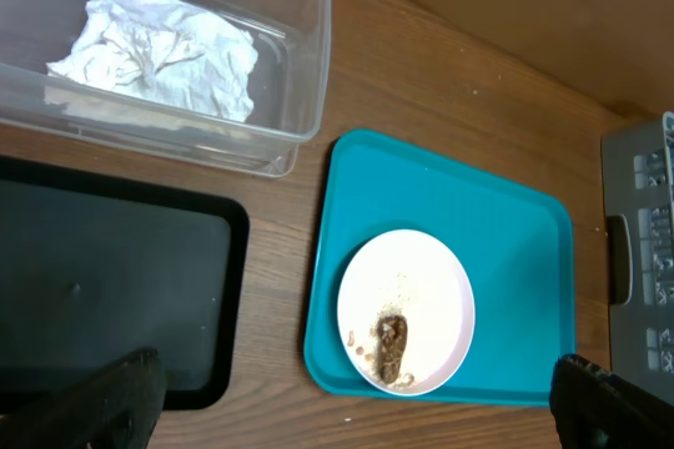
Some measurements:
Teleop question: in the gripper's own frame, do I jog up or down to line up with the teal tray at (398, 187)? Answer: down
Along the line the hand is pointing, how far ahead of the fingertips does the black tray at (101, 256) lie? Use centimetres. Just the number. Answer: 23.6
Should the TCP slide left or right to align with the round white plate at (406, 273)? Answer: right
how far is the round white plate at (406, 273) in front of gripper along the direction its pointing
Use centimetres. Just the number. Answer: 33.8
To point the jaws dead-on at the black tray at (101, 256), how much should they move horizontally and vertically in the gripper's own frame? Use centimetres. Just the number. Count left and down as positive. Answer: (+22.8, +10.9)
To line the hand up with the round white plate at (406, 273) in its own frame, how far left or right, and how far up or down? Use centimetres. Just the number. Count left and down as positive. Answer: (-5.5, +19.2)
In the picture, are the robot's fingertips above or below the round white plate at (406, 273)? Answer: below
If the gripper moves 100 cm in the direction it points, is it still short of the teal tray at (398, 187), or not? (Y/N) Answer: N
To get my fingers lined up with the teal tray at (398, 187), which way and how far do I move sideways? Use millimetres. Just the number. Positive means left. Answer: -49
